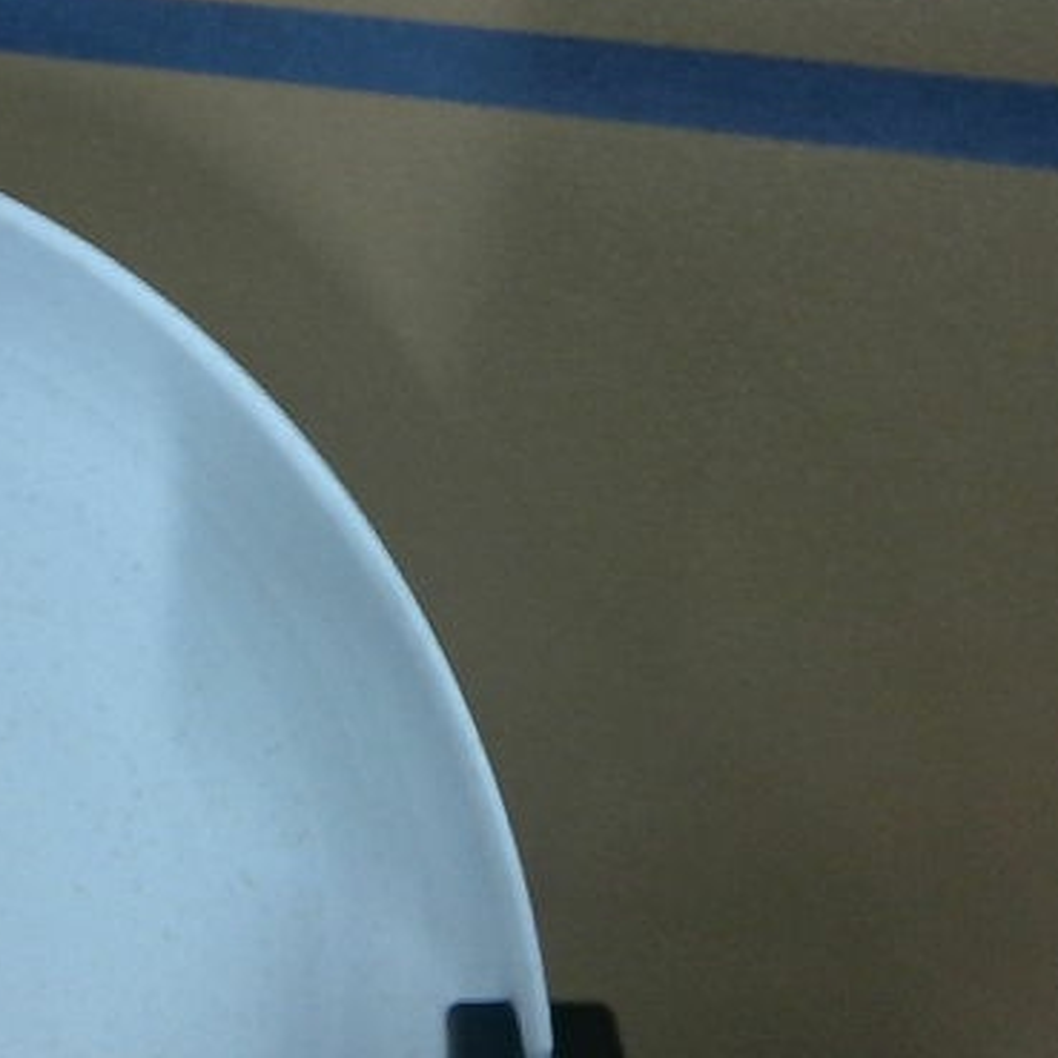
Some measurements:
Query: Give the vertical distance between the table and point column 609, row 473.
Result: 0.000 m
